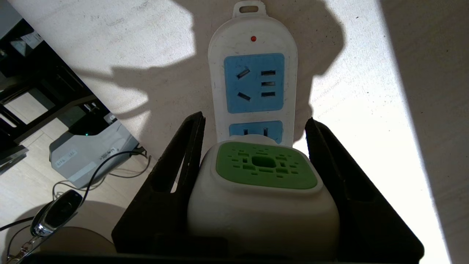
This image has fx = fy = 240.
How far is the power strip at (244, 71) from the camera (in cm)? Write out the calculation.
True size ≈ 5.4 cm
Edge pixels: (210, 70), (296, 74)
Size in pixels = √((296 - 210)² + (74 - 70)²) = 86 px
Distance from the camera = focal length · true size / size in pixels = 240 · 5.4 / 86 = 15.1 cm
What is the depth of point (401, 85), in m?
0.186
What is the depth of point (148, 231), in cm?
6.6
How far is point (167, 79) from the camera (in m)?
0.178
